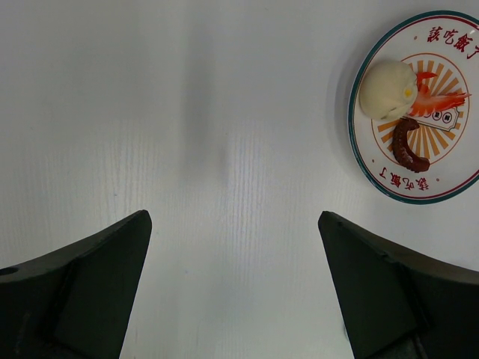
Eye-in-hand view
camera frame is x right, y forward, z up. where is the food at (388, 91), in centimetres? (13.8, 27.1, 8.5)
